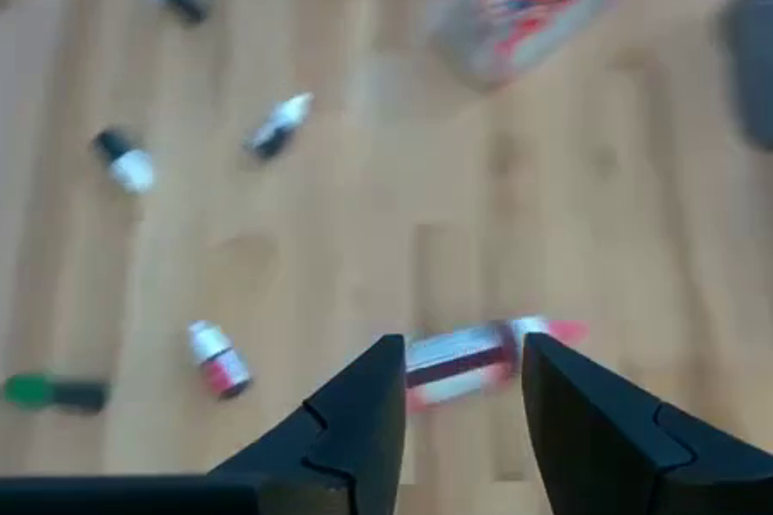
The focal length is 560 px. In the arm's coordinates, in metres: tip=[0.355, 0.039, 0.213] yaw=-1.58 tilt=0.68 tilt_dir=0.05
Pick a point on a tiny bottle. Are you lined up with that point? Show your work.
Tiny bottle: at (218, 360)
Going straight down, the gripper lands at: (461, 422)
Offset right in the picture ≈ -0.135 m
Offset up in the picture ≈ 0.033 m
Picture right, in the arm's axes = (cos(yaw), sin(yaw)) = (cos(-1.58), sin(-1.58)) = (-0.009, -1.000)
Picture up, in the arm's axes = (-sin(yaw), cos(yaw)) = (1.000, -0.009)
Move = offset right × picture right + offset up × picture up = -0.135 × (-0.009, -1.000) + 0.033 × (1.000, -0.009) = (0.034, 0.135) m
New position = tip + move = (0.355, 0.039) + (0.034, 0.135) = (0.389, 0.174) m
Distance to move = √(0.034² + 0.135²) = 0.139 m
Lined up (within 0.02 m)? 0.139 ≥ 0.02, so no
